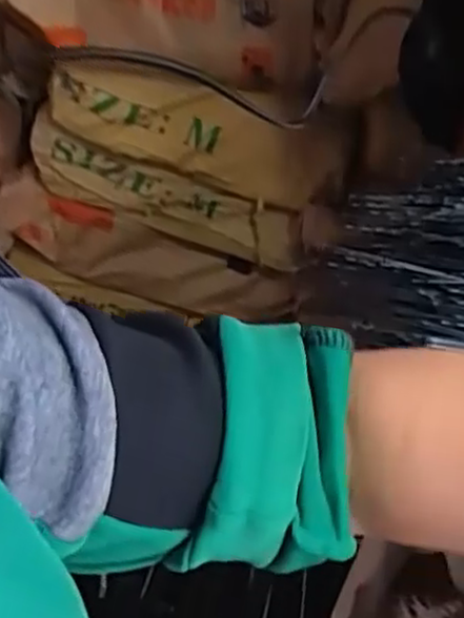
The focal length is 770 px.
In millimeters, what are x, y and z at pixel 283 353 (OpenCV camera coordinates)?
(20, 18, 295)

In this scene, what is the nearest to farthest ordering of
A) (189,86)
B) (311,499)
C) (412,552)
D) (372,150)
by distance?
(311,499)
(412,552)
(189,86)
(372,150)

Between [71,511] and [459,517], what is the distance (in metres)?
0.138

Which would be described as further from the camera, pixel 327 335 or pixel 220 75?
pixel 220 75

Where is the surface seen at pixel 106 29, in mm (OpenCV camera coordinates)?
(-169, -378, 1156)

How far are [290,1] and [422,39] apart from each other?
36.2 cm

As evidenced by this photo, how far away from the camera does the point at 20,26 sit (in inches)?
53.53

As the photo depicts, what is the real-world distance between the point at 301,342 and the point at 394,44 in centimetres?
57.4

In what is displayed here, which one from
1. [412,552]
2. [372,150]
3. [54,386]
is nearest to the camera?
[54,386]

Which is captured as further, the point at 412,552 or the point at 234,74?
the point at 234,74

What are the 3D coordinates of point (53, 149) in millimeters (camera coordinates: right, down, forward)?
(-294, -257, 1367)

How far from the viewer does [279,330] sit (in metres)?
0.304

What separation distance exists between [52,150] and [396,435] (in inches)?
46.73

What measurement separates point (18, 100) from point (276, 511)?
131.0 cm

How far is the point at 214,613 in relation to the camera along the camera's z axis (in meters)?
1.045

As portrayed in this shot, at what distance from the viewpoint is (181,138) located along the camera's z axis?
4.026 feet

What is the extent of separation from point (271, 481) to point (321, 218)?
95.2cm

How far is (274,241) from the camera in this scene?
4.239 ft

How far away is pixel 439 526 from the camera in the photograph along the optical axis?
278mm

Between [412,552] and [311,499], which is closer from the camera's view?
[311,499]

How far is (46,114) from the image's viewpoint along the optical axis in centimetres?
133.3

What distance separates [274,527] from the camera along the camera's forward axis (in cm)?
27.2

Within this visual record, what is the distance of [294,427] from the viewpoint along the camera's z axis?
280 mm
